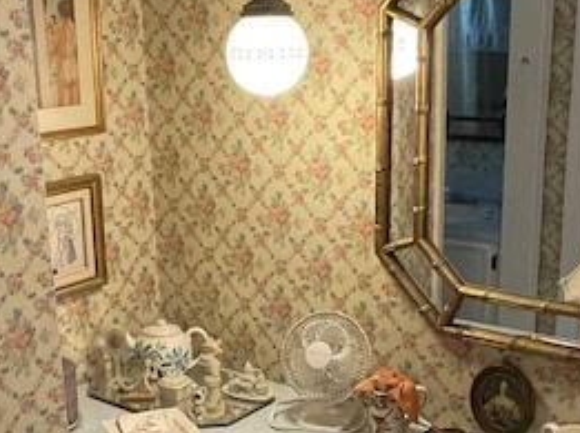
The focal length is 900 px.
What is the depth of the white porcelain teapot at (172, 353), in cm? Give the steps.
Edge pixels: (145, 376), (212, 337)
Physical size ~ 17.1 cm
Size in the image = sqrt((212 - 145)**2 + (376 - 337)**2) = 78 px
Depth = focal length * physical size / size in the image = 900 * 17.1 / 78 = 197.3 cm
